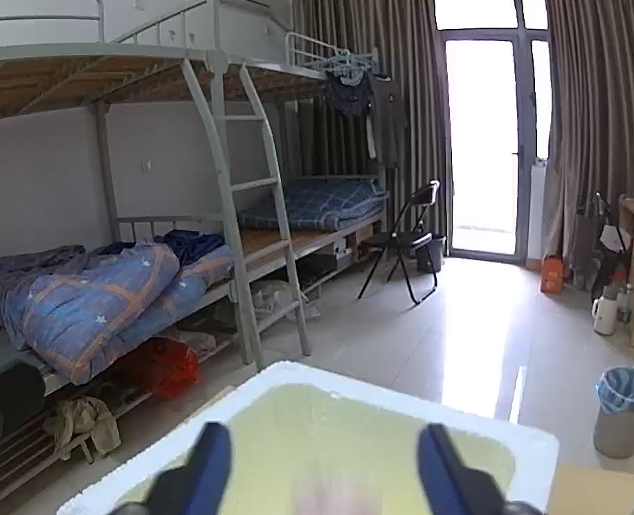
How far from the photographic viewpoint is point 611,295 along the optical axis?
203.4 centimetres

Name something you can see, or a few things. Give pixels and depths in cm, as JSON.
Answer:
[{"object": "white foam box", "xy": [524, 454], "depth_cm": 16.4}]

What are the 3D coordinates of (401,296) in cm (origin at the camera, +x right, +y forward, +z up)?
(55.8, 278.0, -25.4)

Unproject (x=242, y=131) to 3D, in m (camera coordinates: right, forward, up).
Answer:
(-0.603, 3.353, 1.048)

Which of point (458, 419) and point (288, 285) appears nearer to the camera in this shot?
point (458, 419)

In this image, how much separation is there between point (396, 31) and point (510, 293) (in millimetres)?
2324

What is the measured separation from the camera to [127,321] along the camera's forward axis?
1247 mm

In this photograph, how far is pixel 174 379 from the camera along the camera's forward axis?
1.63 m

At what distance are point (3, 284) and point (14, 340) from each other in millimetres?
328

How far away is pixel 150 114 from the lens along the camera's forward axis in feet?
8.42

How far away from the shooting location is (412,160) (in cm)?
345.6

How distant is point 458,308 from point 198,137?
2.16 meters

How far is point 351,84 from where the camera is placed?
2.60 meters

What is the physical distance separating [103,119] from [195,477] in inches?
102.35

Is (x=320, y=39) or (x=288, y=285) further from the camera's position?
(x=320, y=39)

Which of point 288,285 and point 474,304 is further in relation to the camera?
point 474,304

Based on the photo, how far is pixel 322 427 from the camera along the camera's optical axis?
23.8 cm

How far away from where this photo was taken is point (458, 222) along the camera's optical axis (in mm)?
3578
